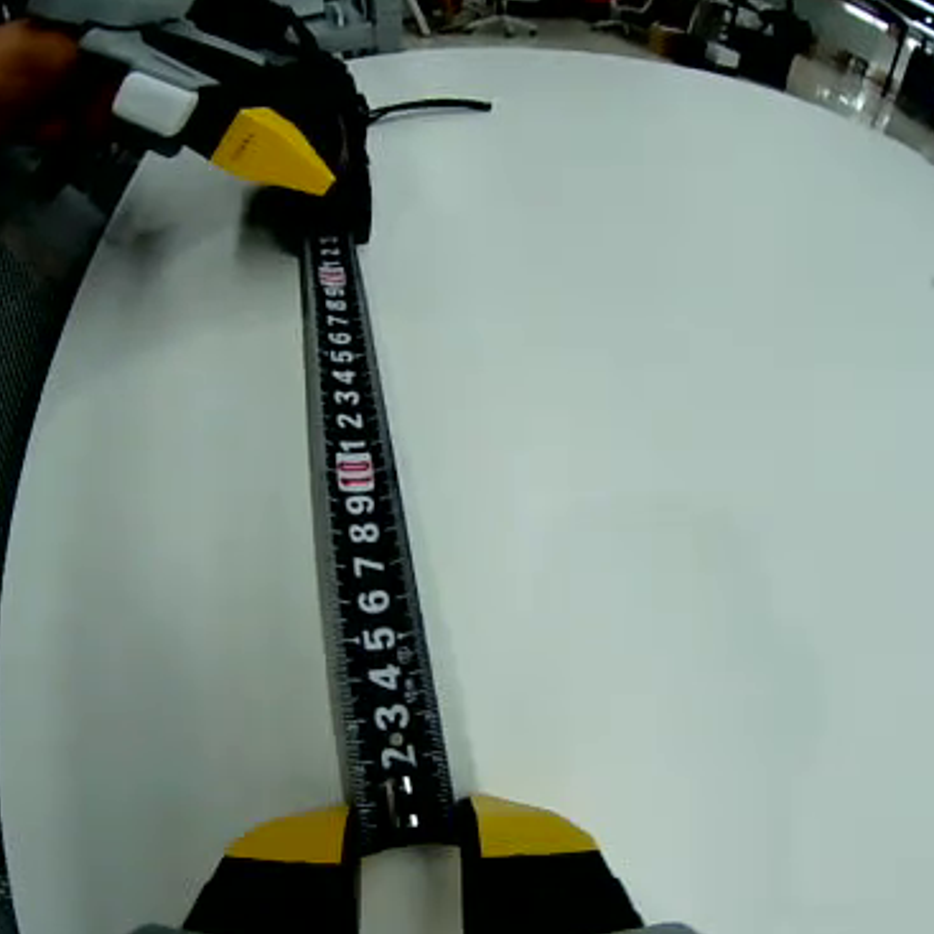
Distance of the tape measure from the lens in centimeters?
around 11.2 centimetres
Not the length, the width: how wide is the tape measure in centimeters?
around 2.3 centimetres
